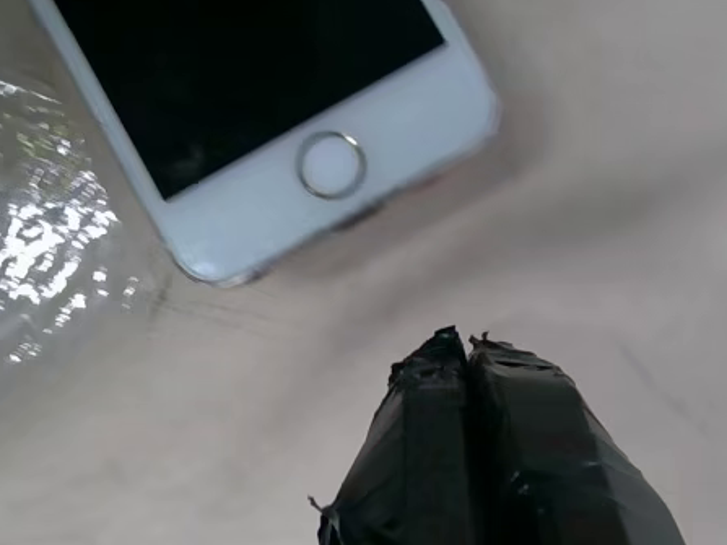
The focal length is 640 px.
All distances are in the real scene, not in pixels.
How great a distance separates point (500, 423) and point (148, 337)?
7.9cm

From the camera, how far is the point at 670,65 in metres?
0.12

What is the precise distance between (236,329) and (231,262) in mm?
26

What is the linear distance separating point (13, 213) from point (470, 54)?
87 millimetres

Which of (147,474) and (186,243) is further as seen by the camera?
(147,474)

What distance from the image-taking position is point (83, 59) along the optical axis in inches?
3.93

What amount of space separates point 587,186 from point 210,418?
0.284 ft

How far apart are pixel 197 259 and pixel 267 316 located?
0.03 metres

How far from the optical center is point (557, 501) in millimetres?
58

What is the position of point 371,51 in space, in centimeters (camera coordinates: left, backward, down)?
(-0.1, -10.0, -3.4)

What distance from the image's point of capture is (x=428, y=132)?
101mm

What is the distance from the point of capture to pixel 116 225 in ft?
0.40

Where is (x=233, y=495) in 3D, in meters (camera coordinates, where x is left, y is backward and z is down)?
(0.026, -0.127, 0.045)

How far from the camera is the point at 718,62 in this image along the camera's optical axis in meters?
0.12

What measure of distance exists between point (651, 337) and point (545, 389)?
63 millimetres

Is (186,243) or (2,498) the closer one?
(186,243)

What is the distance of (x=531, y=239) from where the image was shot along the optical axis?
0.406 feet

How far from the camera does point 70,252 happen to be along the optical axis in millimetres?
122

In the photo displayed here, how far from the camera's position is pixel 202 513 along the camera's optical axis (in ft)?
0.42

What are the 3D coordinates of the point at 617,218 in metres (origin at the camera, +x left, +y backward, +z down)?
(-0.050, -0.125, -0.011)
